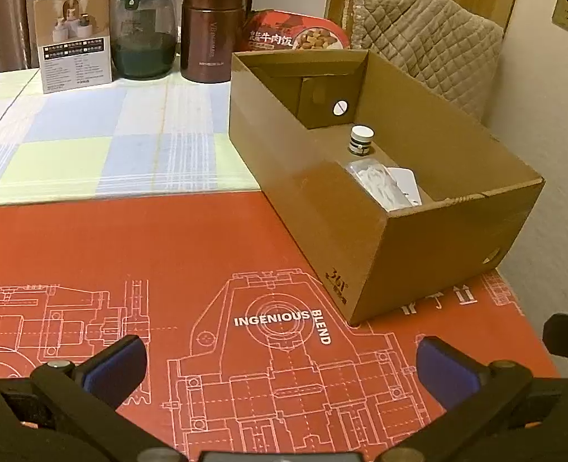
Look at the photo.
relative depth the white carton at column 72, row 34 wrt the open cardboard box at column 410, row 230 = 288mm.
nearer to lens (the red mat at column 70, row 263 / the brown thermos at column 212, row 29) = The red mat.
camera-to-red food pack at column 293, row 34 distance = 710mm.
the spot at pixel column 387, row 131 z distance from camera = 582mm.
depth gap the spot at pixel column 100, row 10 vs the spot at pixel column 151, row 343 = 254mm.
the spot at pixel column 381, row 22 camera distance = 772mm.
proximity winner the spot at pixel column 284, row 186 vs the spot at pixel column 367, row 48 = The spot at pixel column 284, row 186.
